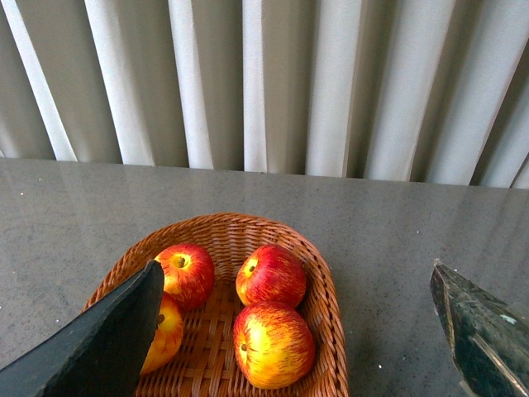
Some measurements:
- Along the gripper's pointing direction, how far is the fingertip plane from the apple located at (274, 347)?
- 9.2 centimetres.
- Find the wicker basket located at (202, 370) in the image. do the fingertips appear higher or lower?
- Higher.
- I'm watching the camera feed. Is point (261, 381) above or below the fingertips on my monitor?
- Below.
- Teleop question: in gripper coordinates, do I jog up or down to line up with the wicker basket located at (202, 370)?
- Down.
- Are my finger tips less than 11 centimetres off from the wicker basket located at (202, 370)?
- No.
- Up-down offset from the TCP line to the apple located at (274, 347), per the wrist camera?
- Down 16.3 centimetres.
